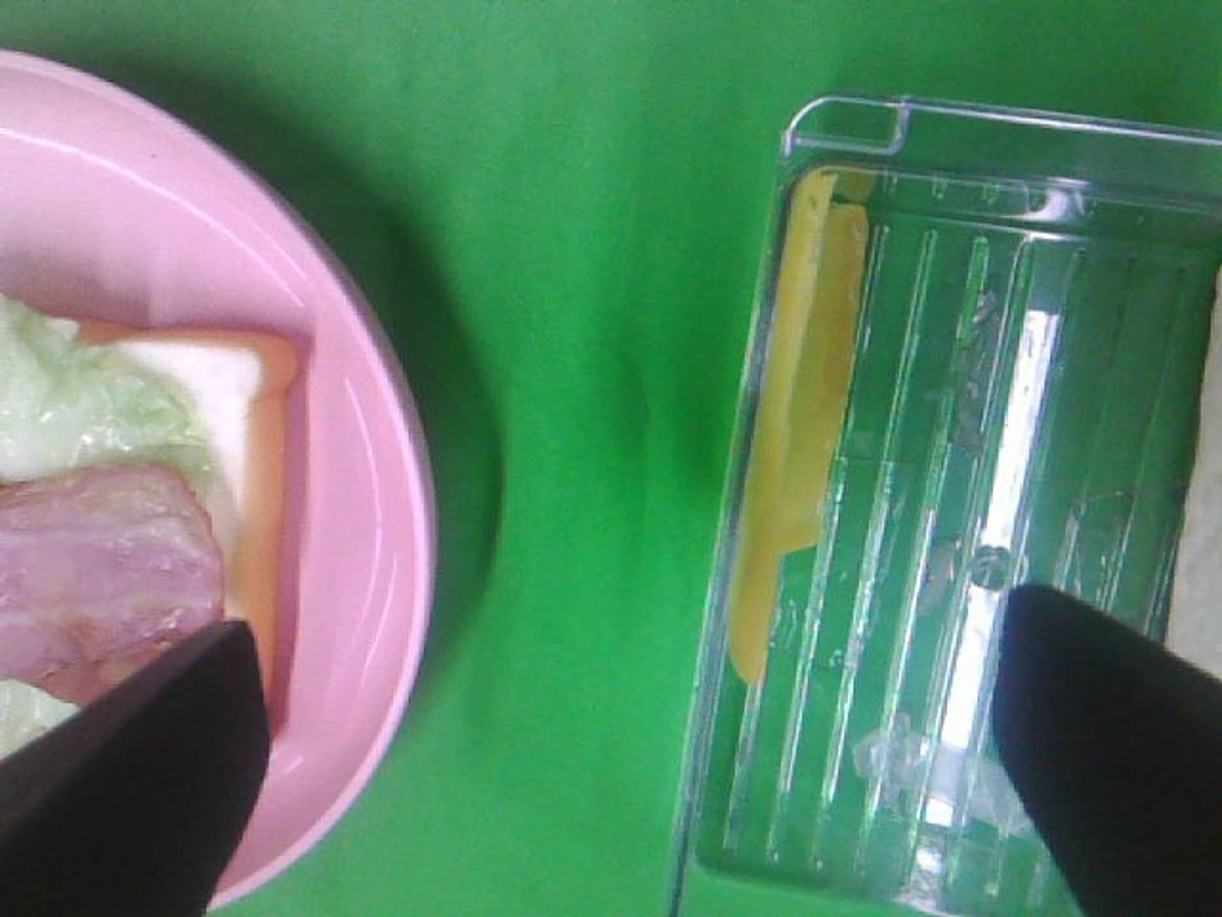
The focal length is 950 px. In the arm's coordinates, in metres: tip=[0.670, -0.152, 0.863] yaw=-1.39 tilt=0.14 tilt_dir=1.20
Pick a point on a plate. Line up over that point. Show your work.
Plate: at (134, 224)
Where the gripper would land: (659, 414)
Error right in the picture ≈ -0.127 m
Error up in the picture ≈ 0.043 m
Picture right, in the arm's axes = (cos(yaw), sin(yaw)) = (cos(-1.39), sin(-1.39)) = (0.180, -0.984)
Picture up, in the arm's axes = (-sin(yaw), cos(yaw)) = (0.984, 0.180)
Move = error right * picture right + error up * picture up = -0.127 * (0.180, -0.984) + 0.043 * (0.984, 0.180) = (0.019, 0.133) m
New position = tip + move = (0.670, -0.152) + (0.019, 0.133) = (0.689, -0.019) m
Length of the move = sqrt(0.019^2 + 0.133^2) = 0.134 m
Lined up before the move (within 0.02 m)? 0.134 >= 0.02, so no
